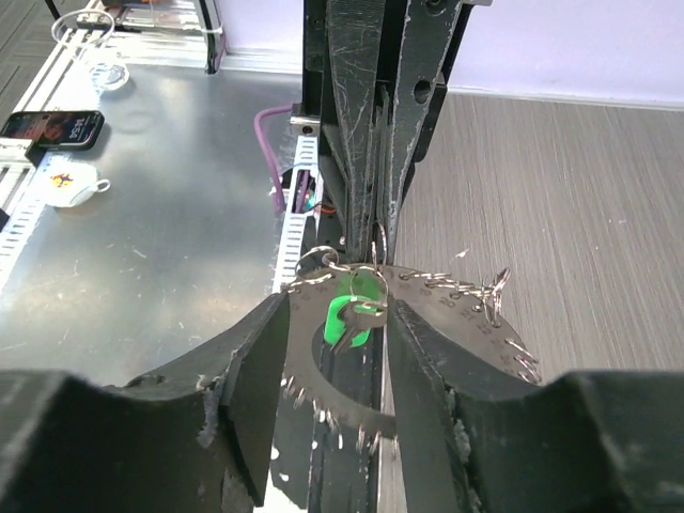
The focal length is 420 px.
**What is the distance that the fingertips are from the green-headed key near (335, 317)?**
0.038 metres in a straight line.

